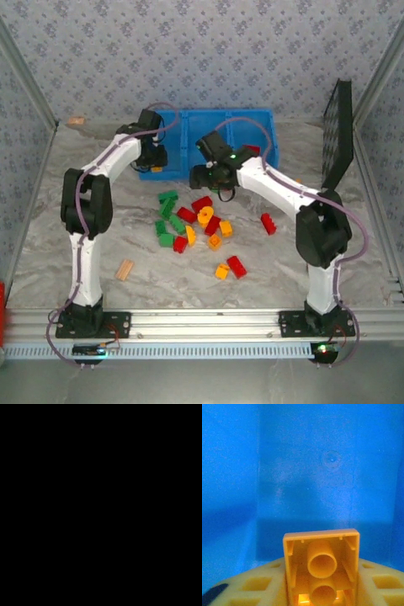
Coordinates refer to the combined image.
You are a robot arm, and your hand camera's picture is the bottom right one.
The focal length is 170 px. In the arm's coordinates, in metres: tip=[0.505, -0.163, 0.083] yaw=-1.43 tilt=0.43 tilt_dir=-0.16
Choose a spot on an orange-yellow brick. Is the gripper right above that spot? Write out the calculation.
Orange-yellow brick: at (321, 565)
Spot straight below the gripper: (321, 567)
Gap right in the picture: about -0.002 m
Gap up in the picture: about 0.007 m
Picture right, in the arm's axes = (cos(yaw), sin(yaw)) = (cos(-1.43), sin(-1.43)) = (0.140, -0.990)
Picture up, in the arm's axes = (-sin(yaw), cos(yaw)) = (0.990, 0.140)
Move = gap right * picture right + gap up * picture up = -0.002 * (0.140, -0.990) + 0.007 * (0.990, 0.140) = (0.007, 0.003) m
Target = tip + move = (0.505, -0.163) + (0.007, 0.003) = (0.512, -0.160) m
Distance to move = sqrt(0.007^2 + 0.003^2) = 0.008 m
Lined up (within 0.02 m)? 0.008 < 0.02, so yes
